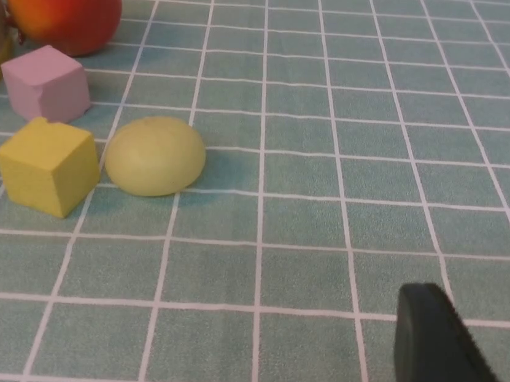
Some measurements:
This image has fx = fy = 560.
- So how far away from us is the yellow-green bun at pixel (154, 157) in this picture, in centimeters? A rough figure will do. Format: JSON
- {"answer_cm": 30}
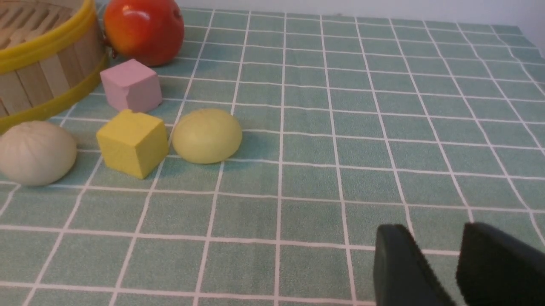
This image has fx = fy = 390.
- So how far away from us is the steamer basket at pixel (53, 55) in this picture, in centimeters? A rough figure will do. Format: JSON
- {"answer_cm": 33}
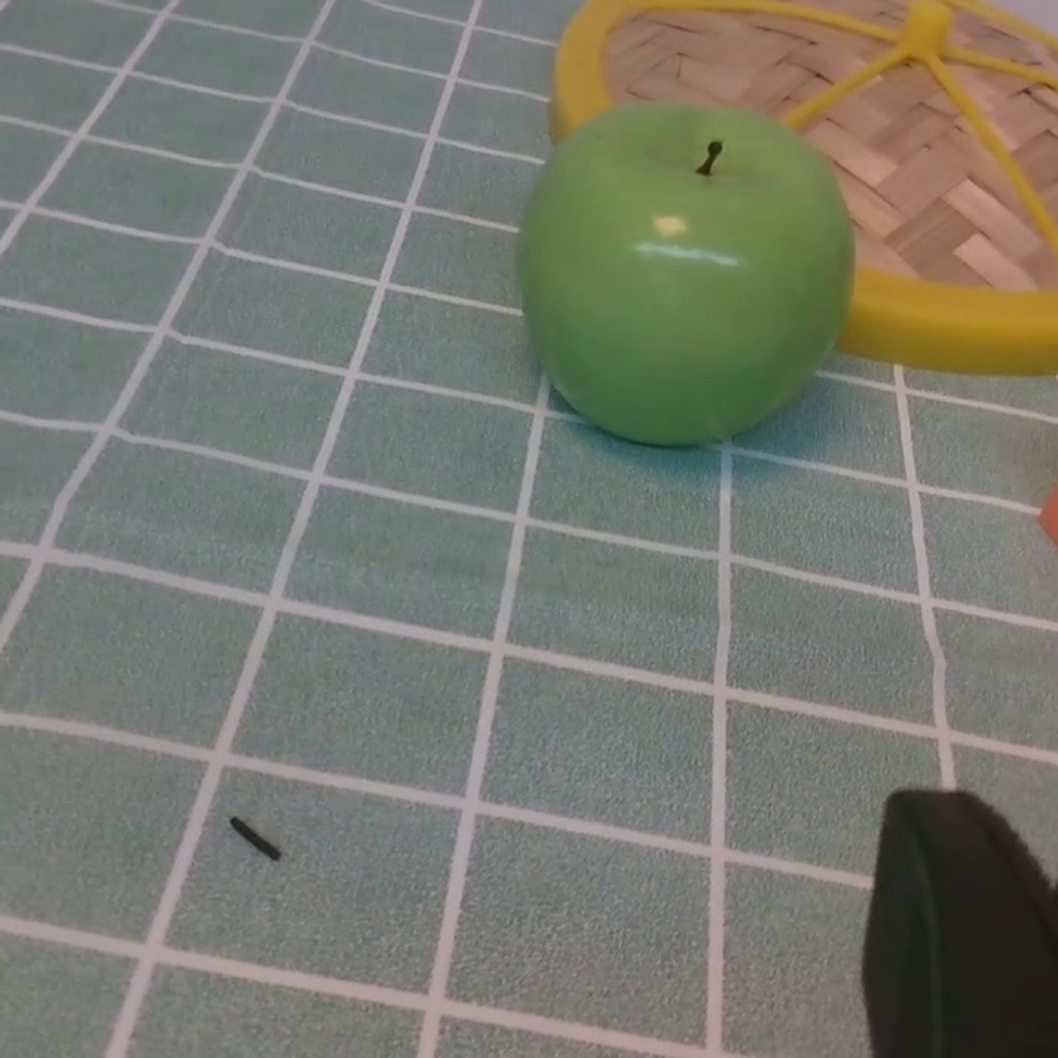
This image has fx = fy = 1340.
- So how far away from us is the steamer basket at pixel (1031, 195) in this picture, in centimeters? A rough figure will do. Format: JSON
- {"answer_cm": 39}
